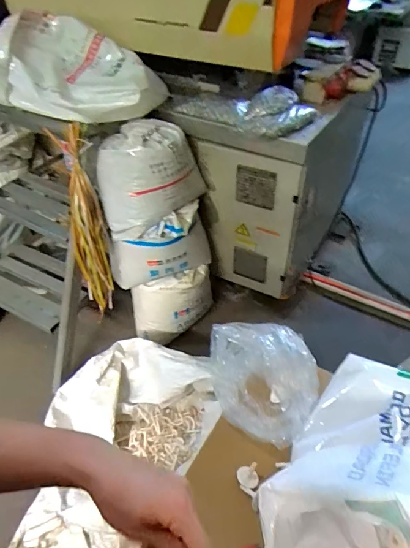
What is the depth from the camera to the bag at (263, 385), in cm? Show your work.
Edge pixels: (277, 324), (278, 448)
Physical span parallel to the image plane ≈ 21.6 cm
Apparent span = √((278 − 277)² + (448 − 324)²) = 124 px
Focal length ≈ 380 px
Depth = focal length × physical span / apparent span = 380 × 21.6 / 124 = 66.2 cm
